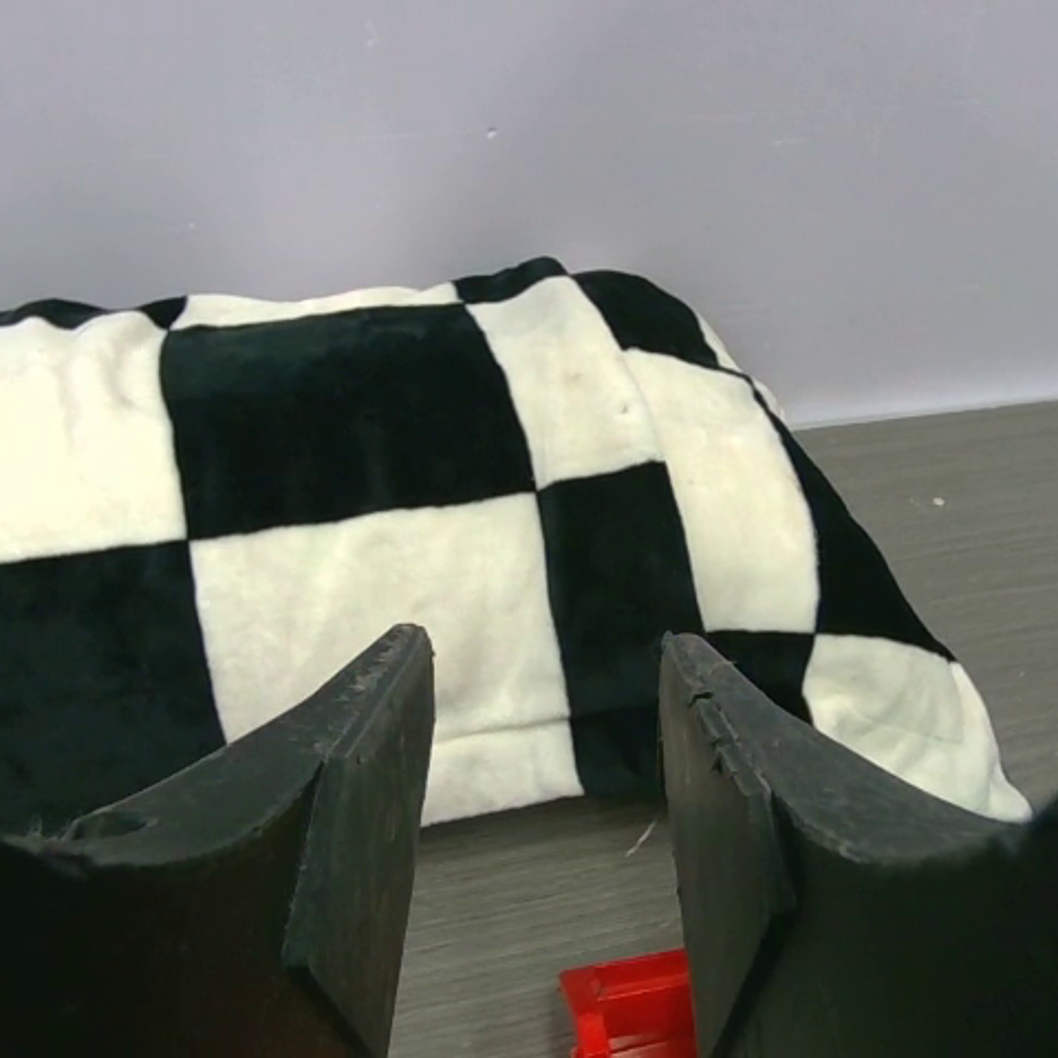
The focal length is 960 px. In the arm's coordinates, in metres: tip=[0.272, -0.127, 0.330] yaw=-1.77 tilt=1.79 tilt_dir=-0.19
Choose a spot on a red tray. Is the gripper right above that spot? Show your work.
Red tray: pixel (627, 997)
Where the gripper would land: below the picture
Error right in the picture: about 0.035 m
Error up in the picture: about 0.079 m
Picture right, in the arm's axes = (cos(yaw), sin(yaw)) = (cos(-1.77), sin(-1.77)) = (-0.198, -0.980)
Picture up, in the arm's axes = (-sin(yaw), cos(yaw)) = (0.980, -0.198)
Move = error right * picture right + error up * picture up = 0.035 * (-0.198, -0.980) + 0.079 * (0.980, -0.198) = (0.070, -0.050) m
Target = tip + move = (0.272, -0.127) + (0.070, -0.050) = (0.342, -0.177) m
Distance to move = sqrt(0.070^2 + (-0.050)^2) = 0.086 m
Lined up (within 0.02 m)? 0.086 >= 0.02, so no
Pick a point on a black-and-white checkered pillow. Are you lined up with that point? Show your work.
Black-and-white checkered pillow: pixel (31, 541)
Where the gripper would land: below the picture
Error right in the picture: about -0.202 m
Error up in the picture: about 0.187 m
Picture right, in the arm's axes = (cos(yaw), sin(yaw)) = (cos(-1.77), sin(-1.77)) = (-0.198, -0.980)
Picture up, in the arm's axes = (-sin(yaw), cos(yaw)) = (0.980, -0.198)
Move = error right * picture right + error up * picture up = -0.202 * (-0.198, -0.980) + 0.187 * (0.980, -0.198) = (0.223, 0.161) m
Target = tip + move = (0.272, -0.127) + (0.223, 0.161) = (0.495, 0.034) m
Distance to move = sqrt(0.223^2 + 0.161^2) = 0.275 m
Lined up (within 0.02 m)? 0.275 >= 0.02, so no
